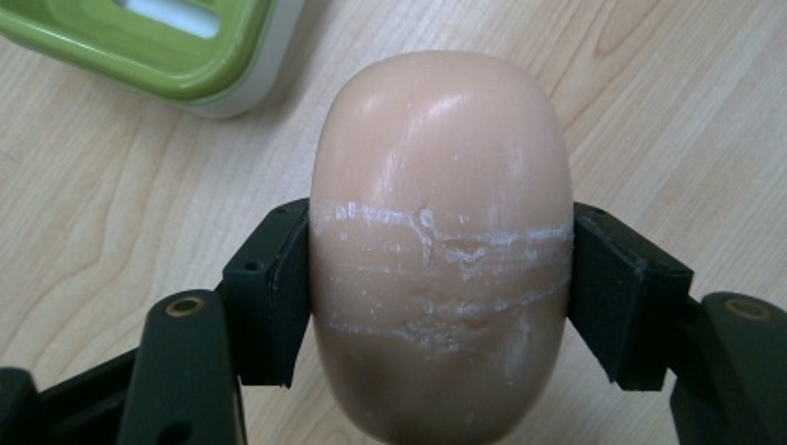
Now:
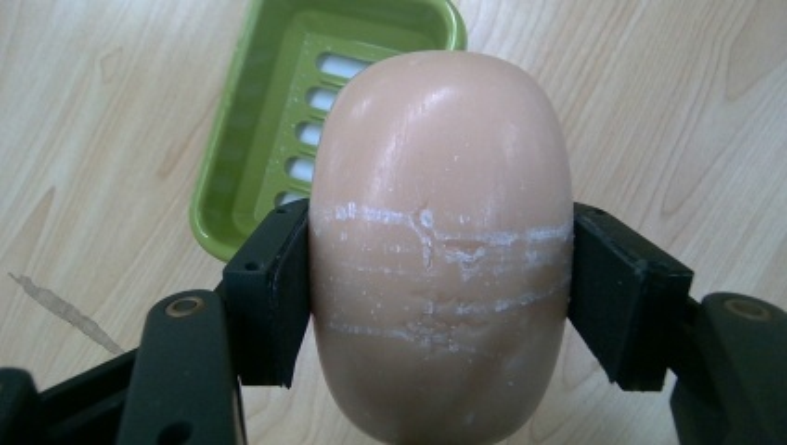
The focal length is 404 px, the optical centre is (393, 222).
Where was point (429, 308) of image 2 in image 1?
moved
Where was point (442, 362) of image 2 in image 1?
moved
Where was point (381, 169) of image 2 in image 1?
moved
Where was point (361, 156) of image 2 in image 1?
moved
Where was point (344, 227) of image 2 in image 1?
moved
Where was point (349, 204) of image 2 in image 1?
moved
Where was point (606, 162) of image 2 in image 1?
out of view
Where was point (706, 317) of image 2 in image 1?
on the gripper
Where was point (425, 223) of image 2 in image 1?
moved
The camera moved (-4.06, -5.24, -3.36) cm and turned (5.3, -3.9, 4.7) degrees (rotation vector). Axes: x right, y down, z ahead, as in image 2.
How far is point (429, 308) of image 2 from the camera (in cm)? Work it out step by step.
In image 1: it moved, so can't triangulate
Depth ≈ 6.9 cm
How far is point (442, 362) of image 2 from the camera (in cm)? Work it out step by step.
In image 1: it moved, so can't triangulate
Depth ≈ 7.1 cm
